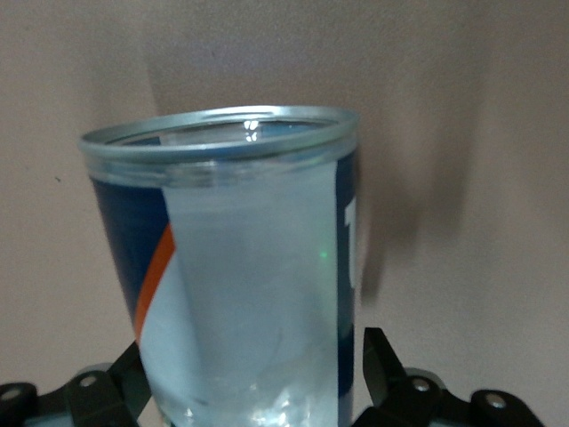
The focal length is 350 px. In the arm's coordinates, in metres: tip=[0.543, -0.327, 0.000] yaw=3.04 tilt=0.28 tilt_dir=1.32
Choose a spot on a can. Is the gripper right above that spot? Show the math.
Can: at (259, 266)
Spot straight below the gripper: (267, 335)
Gap right in the image ~ 0.007 m (measured in the arm's xy plane; from this camera angle, the point appears left of the landing spot)
Gap up in the image ~ 0.074 m
Image right, in the arm's axes = (cos(yaw), sin(yaw)) = (cos(3.04), sin(3.04)) = (-0.995, 0.101)
Image up, in the arm's axes = (-sin(yaw), cos(yaw)) = (-0.101, -0.995)
Move = gap right * image right + gap up * image up = 0.007 * (-0.995, 0.101) + 0.074 * (-0.101, -0.995) = (-0.014, -0.073) m
Target = tip + move = (0.543, -0.327) + (-0.014, -0.073) = (0.529, -0.400) m
Distance to move = sqrt((-0.014)**2 + (-0.073)**2) = 0.074 m
Lined up (within 0.02 m)? 0.074 >= 0.02, so no
